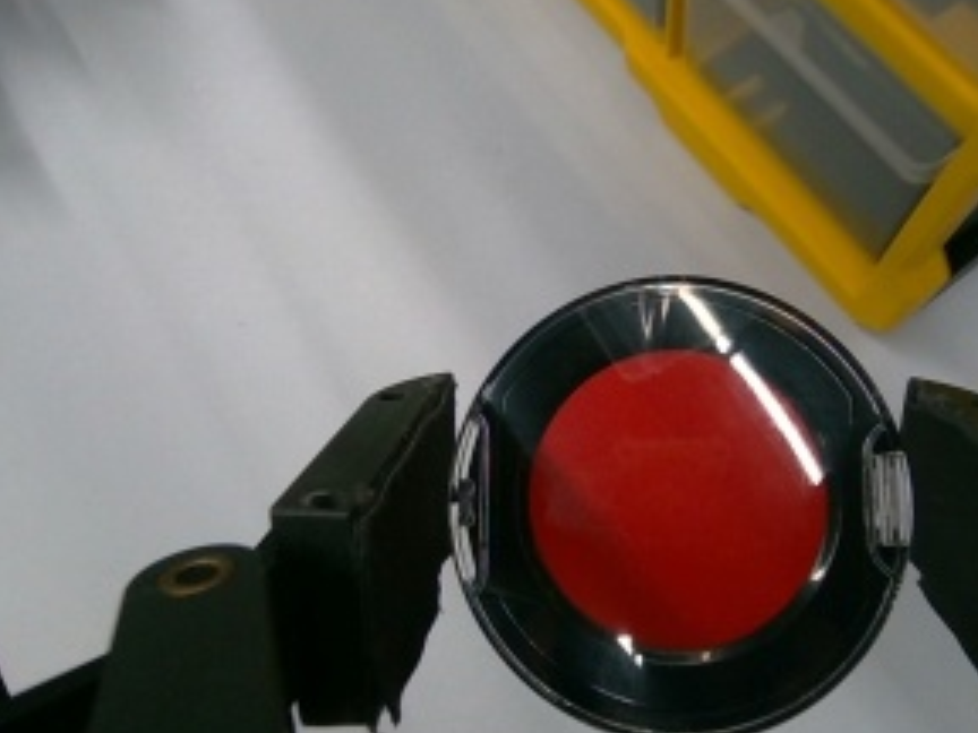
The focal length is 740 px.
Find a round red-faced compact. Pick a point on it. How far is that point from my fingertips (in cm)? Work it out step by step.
Where the fingertips would meet: at (661, 412), depth: about 11.2 cm
Round red-faced compact: at (680, 480), depth: about 8.5 cm
Forward = object depth - fingertip depth = 8.5 - 11.2 = -2.7 cm
Right of the fingertips: about 0.0 cm
Down from the fingertips: about 0.6 cm
Total distance = sqrt(forward^2 + right^2 + down^2) = sqrt((-2.7)^2 + 0.0^2 + 0.6^2) = 2.8 cm
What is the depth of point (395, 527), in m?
0.07
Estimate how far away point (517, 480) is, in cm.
8.5
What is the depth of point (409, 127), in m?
0.31
